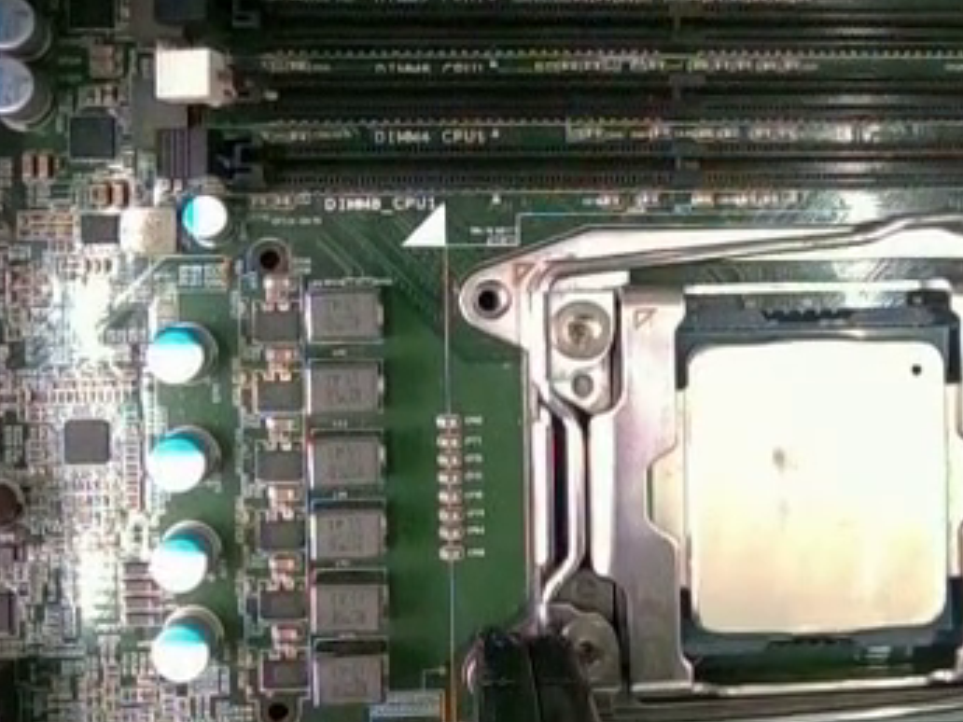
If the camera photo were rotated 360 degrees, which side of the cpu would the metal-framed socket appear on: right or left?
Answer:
Left
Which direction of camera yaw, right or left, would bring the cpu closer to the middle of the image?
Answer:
Right
